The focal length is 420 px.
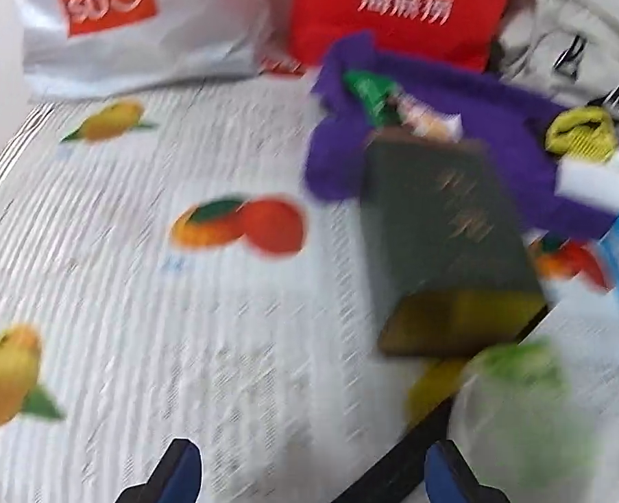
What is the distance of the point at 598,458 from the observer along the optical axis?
0.538ft

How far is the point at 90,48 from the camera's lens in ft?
1.016

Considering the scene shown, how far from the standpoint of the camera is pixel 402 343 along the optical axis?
198 millimetres

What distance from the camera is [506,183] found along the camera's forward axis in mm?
270

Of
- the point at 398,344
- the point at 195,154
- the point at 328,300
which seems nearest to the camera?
the point at 398,344

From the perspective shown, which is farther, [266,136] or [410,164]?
[266,136]

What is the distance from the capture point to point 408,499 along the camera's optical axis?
0.159 metres

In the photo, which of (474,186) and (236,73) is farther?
(236,73)

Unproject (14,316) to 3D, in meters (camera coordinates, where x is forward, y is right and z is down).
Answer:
(0.201, -0.173, 0.029)

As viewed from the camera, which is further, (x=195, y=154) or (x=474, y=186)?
(x=195, y=154)

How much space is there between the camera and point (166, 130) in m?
0.328

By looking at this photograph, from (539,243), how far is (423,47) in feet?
0.859

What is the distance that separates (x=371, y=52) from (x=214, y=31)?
15.5 centimetres

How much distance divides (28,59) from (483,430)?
1.573ft

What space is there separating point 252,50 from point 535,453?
1.307 feet

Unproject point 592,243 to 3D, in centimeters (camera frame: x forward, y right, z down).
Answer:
(30.1, 23.8, -1.9)

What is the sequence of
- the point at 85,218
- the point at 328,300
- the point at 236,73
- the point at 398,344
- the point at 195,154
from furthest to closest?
the point at 236,73, the point at 195,154, the point at 85,218, the point at 328,300, the point at 398,344

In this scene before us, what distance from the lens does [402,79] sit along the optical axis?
1.356 feet

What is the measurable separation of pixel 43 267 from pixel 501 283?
255 millimetres

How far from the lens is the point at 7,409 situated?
16.4cm

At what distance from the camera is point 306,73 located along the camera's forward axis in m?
0.423

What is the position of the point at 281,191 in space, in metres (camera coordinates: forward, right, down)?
(0.286, -0.019, -0.041)

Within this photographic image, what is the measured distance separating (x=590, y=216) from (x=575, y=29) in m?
0.276
